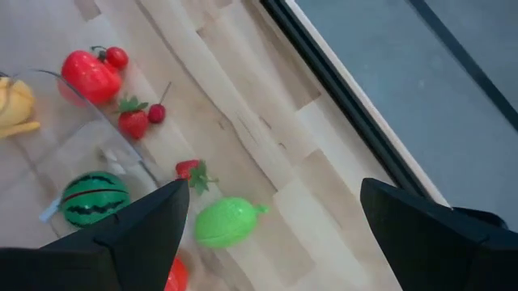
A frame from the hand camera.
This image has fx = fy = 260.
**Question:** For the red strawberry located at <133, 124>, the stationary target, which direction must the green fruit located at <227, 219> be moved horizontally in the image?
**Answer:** left

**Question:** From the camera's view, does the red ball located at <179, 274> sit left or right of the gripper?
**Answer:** left

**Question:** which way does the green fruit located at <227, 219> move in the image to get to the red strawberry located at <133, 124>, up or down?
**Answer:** up

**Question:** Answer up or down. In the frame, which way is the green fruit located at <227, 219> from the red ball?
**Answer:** up

